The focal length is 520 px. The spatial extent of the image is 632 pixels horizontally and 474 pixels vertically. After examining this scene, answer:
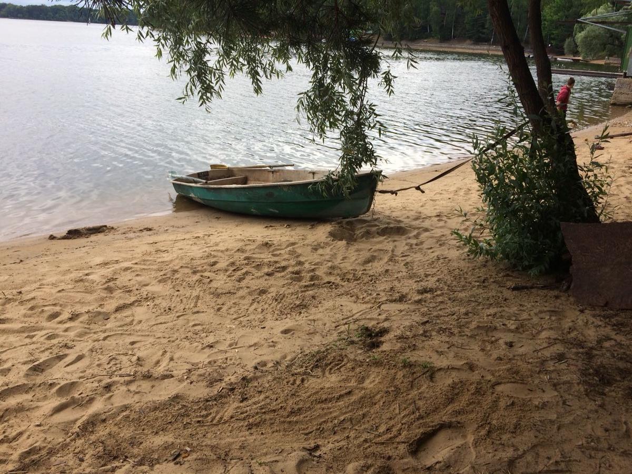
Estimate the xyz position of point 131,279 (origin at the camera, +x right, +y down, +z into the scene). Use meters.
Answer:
(-2.14, 0.49, 6.01)

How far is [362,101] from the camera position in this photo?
5637mm

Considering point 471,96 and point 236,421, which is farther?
point 471,96

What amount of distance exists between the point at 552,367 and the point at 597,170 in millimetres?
7417

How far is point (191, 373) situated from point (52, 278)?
3135mm

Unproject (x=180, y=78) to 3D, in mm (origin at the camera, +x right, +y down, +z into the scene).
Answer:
(-7833, -9176, 30000)

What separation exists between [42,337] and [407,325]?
127 inches

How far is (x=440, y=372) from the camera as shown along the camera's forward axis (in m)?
3.72

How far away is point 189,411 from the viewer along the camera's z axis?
3.47 m

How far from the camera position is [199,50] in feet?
17.3

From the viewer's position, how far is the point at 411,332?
4363 millimetres

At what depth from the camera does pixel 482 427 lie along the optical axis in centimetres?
315

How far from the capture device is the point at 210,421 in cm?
336

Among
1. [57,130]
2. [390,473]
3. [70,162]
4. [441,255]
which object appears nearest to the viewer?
[390,473]

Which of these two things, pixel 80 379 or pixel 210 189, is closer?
pixel 80 379

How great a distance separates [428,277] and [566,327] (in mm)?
1550

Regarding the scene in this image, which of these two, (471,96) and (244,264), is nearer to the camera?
(244,264)

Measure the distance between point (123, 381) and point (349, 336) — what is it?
181 centimetres

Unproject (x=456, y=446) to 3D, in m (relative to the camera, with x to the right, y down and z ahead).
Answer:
(0.82, 1.22, 3.01)

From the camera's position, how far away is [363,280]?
5.73 meters

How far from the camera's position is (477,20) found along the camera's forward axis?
66625 mm

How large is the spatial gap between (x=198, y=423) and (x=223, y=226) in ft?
20.4

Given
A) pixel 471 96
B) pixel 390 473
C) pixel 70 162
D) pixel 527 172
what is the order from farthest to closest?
pixel 471 96 > pixel 70 162 > pixel 527 172 > pixel 390 473
